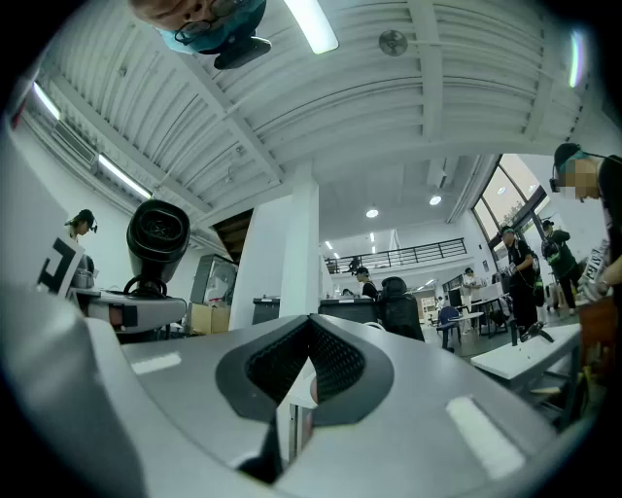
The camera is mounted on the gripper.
(1) How far is pixel (224, 200) from me, looking through this camera? Roughly is fine. Don't use digits.
Solution: Two hundred twenty-three centimetres
(2) Length of the straight line joining pixel (364, 189) and pixel (224, 200)? Roughly is fine. Don't use digits.
Solution: Four hundred sixty-five centimetres
(3) Does the gap between the lens and pixel (269, 287) exceed 80 centimetres?
Solution: Yes
(4) camera to pixel (217, 303) longer than camera to pixel (364, 189)?
Solution: No
(5) Identify whichever of pixel (368, 205) and pixel (312, 237) lies farther from the camera.
Solution: Pixel (368, 205)
(6) Compute the depth of pixel (313, 165) in camera coordinates. Roughly is fine. Don't use digits.
Solution: One hundred sixty-four centimetres
(7) Compute the norm of the vector from pixel (269, 287) to pixel (217, 303). Roughly is fine. Don't use digits.
Solution: Eighty-four centimetres
(8) how far is pixel (312, 237) from pixel (313, 165) in real life
Roughly is fine. Don't use digits.
Solution: Ninety-five centimetres
